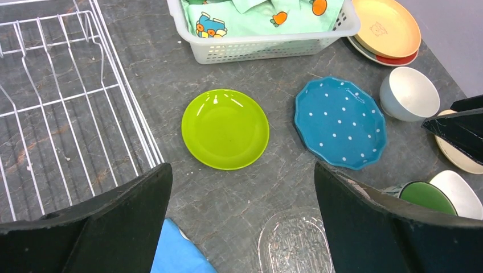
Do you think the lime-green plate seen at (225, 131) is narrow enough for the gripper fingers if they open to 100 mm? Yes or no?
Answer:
no
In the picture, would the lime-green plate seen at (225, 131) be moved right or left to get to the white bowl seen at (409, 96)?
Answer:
right
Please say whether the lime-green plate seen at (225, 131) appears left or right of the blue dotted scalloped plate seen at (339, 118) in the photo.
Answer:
left
